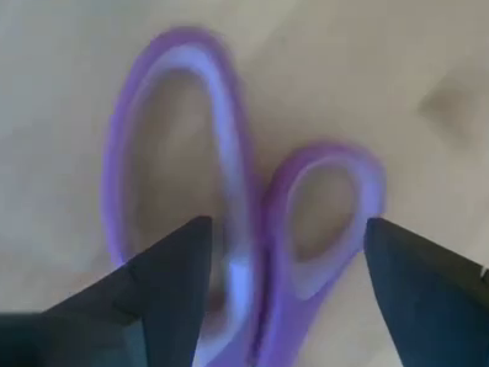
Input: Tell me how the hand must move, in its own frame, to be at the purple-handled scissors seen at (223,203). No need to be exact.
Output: 16 mm left / 14 mm up / 2 mm back
